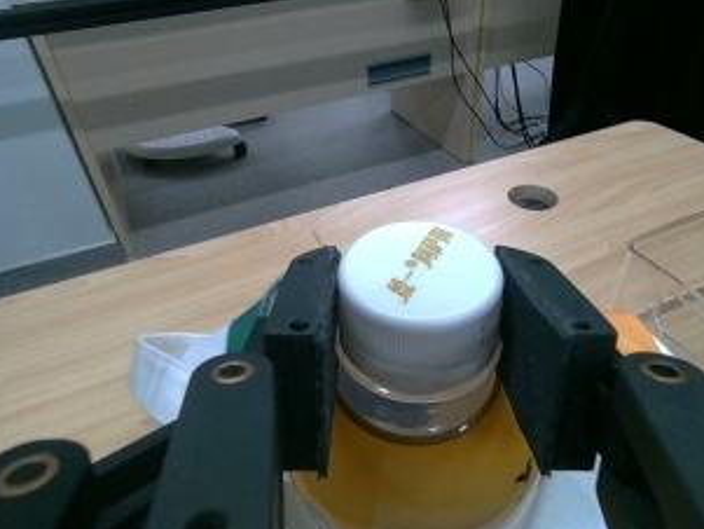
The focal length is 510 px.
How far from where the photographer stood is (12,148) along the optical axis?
118.4 cm

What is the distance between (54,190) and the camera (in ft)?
4.190

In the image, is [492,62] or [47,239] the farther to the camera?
[492,62]

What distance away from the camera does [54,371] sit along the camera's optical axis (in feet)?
1.185

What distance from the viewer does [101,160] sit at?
1.394m

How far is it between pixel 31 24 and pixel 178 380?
0.890m

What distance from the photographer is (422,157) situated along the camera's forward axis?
6.051 ft

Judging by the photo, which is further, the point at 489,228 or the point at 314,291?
the point at 489,228

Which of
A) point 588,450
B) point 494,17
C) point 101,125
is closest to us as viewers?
point 588,450

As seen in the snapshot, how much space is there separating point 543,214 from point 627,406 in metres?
0.452

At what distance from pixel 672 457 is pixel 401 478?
4.2cm

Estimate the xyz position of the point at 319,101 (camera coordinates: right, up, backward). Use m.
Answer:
(-0.094, 0.475, -1.474)

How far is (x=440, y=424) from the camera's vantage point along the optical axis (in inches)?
3.18

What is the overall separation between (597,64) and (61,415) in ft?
4.851

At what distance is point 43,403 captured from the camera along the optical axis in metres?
0.340

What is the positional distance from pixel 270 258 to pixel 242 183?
4.510 ft

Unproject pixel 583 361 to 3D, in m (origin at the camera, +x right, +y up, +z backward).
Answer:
(0.031, -0.013, -0.068)

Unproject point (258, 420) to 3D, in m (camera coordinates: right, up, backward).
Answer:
(-0.011, -0.018, -0.058)

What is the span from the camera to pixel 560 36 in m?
1.358

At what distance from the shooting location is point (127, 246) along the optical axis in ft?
4.676

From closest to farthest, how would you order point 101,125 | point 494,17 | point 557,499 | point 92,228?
point 557,499
point 101,125
point 92,228
point 494,17

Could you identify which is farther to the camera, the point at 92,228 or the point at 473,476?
the point at 92,228

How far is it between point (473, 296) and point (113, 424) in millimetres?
313
